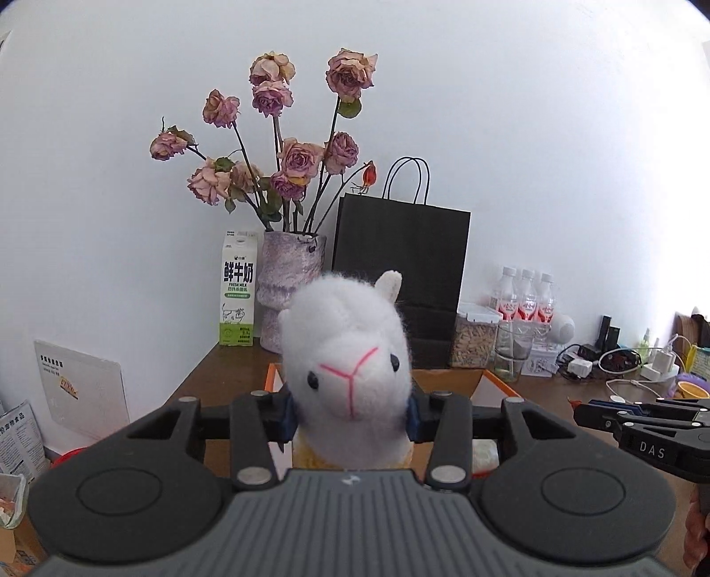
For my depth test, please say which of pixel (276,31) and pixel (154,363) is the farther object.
pixel (154,363)
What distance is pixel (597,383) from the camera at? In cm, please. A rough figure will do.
around 63cm
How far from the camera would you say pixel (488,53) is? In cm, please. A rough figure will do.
around 64cm
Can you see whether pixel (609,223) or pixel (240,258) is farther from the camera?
pixel (609,223)
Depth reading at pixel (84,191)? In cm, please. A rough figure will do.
around 66cm
